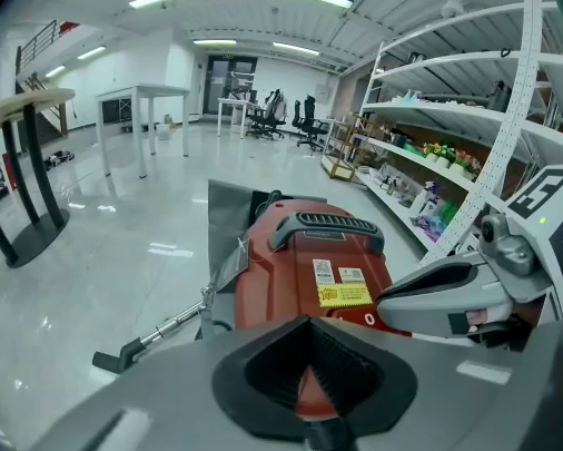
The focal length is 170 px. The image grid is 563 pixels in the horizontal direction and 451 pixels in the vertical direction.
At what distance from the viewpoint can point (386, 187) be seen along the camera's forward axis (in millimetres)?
1420

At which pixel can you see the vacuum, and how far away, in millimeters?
[308, 253], 182 millimeters

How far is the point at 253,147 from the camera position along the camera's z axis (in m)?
2.721

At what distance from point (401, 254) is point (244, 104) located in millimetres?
3573

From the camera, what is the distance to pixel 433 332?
0.247 feet

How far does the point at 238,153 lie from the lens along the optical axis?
224.6cm

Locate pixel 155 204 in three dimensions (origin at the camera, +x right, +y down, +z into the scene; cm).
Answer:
(-81.0, -14.1, 96.0)

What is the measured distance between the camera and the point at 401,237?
1.097m

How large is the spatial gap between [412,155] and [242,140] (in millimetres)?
2926

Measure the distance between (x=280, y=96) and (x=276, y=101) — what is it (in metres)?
0.173

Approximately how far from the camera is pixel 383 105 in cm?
137.3

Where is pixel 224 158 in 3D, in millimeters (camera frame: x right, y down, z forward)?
(-698, -802, 1934)

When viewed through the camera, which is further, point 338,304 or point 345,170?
point 345,170

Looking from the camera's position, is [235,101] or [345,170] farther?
[235,101]

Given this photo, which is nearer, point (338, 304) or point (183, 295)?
point (338, 304)

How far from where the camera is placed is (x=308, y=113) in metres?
3.385

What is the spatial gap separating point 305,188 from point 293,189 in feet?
0.456

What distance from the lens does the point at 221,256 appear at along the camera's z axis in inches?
14.75
